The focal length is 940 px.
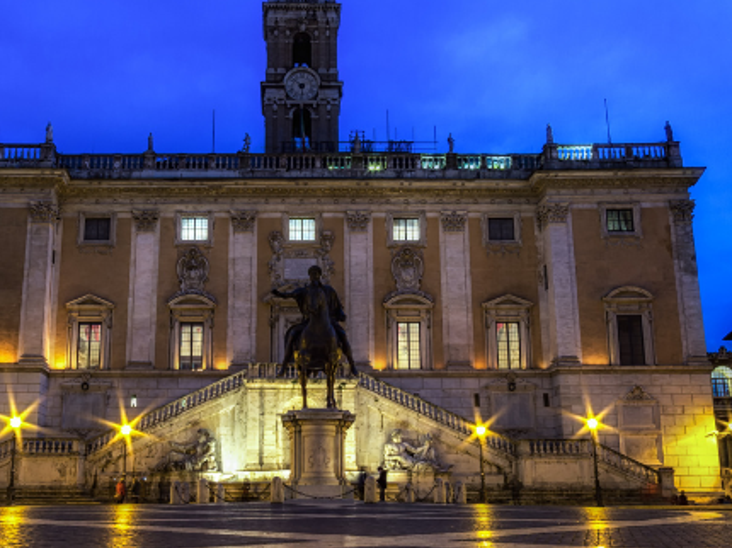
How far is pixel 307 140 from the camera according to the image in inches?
2274

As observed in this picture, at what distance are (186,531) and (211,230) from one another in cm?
3232

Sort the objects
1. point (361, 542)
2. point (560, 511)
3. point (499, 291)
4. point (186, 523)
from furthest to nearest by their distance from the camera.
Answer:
point (499, 291)
point (560, 511)
point (186, 523)
point (361, 542)

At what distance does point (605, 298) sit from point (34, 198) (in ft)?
88.2

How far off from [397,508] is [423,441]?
11.4 m

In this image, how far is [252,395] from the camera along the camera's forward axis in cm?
3701

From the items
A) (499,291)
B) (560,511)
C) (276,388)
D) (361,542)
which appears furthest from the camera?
(499,291)

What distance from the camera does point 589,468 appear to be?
116 ft

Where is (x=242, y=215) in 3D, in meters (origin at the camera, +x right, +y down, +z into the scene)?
(-5.94, -2.82, 44.51)

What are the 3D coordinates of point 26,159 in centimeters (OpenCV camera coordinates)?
(-1635, -553, 4387)

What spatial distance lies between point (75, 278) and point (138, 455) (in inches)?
488

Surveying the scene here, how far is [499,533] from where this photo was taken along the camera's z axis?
1310cm

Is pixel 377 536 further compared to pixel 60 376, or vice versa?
pixel 60 376

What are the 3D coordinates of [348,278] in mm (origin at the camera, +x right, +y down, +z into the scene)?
(-893, 195, 44324)

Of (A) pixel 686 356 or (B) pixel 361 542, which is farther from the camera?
(A) pixel 686 356

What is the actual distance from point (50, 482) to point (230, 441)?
22.8 ft

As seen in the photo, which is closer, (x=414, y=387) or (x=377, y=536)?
(x=377, y=536)

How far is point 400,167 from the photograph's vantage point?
46.6 meters

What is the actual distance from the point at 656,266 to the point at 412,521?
31534 mm

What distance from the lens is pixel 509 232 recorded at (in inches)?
1806

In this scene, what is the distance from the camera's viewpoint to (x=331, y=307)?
24766 millimetres

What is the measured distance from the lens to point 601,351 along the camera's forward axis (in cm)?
4343

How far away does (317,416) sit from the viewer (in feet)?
80.9
